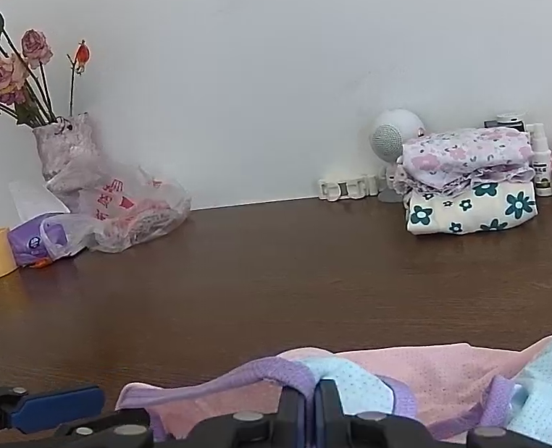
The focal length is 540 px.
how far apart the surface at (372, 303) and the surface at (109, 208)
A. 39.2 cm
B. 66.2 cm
B
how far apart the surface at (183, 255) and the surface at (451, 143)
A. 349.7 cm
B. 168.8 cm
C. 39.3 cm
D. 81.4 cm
C
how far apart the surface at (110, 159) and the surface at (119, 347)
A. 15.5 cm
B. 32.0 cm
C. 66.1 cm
C
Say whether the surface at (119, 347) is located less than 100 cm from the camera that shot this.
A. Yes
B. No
A
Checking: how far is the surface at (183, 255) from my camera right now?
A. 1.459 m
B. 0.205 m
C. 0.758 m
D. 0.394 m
C
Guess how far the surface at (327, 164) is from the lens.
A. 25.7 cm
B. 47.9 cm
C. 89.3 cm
C
